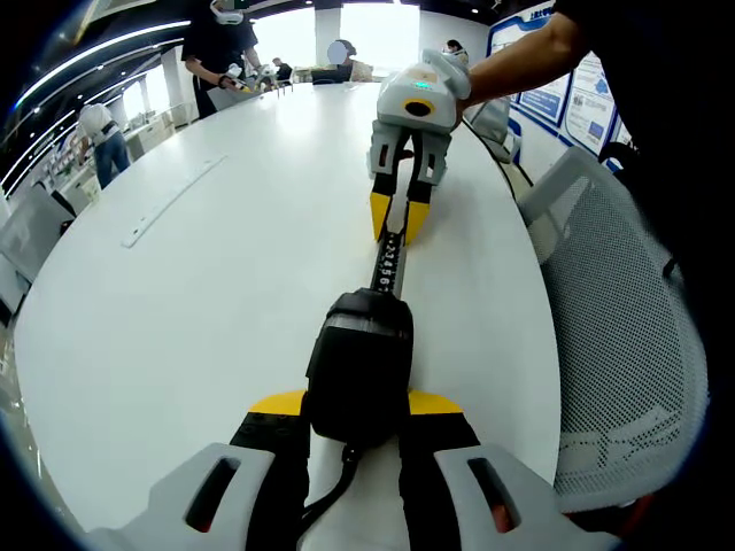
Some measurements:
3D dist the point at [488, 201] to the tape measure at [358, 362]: 35.5 cm.
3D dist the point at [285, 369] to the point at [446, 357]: 13.0 cm.
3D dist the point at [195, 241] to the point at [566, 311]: 48.5 cm.
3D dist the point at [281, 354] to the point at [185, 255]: 18.9 cm.
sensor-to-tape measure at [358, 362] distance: 9.2 cm.
